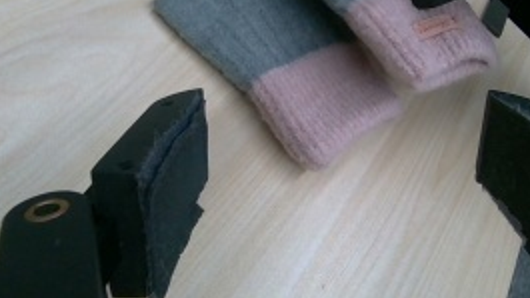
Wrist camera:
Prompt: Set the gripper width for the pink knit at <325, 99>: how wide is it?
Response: About 4.8 cm

